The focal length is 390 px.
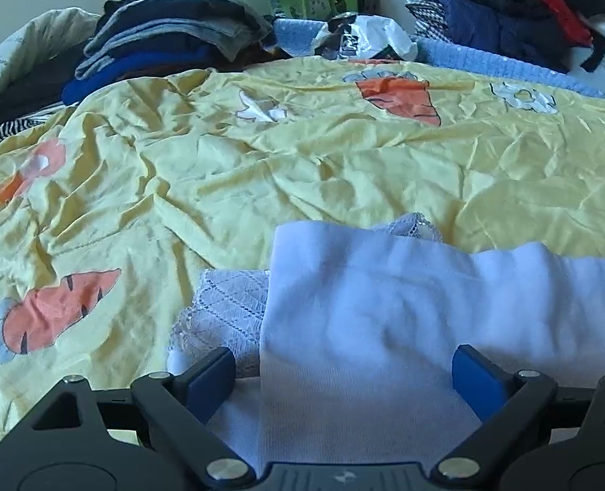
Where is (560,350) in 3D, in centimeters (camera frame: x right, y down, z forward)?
(11.5, 4.7, 14.5)

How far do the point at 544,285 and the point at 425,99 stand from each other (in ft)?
1.00

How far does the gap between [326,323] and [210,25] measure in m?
0.47

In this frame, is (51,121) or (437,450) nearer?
(437,450)

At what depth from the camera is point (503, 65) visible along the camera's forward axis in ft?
1.83

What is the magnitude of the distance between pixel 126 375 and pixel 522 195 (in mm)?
272

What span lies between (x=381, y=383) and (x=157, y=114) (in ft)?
1.18

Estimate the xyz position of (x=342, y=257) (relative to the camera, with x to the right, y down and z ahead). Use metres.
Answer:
(0.019, 0.006, 0.185)

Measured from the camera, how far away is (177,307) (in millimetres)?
190

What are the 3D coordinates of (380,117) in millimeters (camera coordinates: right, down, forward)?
(70, -119, 349)

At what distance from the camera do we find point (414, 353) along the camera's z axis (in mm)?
151

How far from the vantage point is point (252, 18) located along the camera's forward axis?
1.806 ft

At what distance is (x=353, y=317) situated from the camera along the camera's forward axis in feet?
0.54

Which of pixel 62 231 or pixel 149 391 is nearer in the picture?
pixel 149 391

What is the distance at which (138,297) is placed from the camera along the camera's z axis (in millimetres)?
195

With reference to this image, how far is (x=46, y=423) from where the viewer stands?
0.227 feet

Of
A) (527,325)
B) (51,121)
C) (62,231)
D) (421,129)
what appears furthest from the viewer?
(51,121)

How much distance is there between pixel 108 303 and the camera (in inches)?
7.56

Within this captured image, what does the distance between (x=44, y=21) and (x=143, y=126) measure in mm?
701

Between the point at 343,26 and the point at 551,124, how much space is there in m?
0.42

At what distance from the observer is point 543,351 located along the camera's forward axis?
0.480 feet

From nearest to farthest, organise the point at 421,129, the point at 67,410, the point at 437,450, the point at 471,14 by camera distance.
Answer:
the point at 67,410 < the point at 437,450 < the point at 421,129 < the point at 471,14

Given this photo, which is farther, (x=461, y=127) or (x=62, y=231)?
(x=461, y=127)
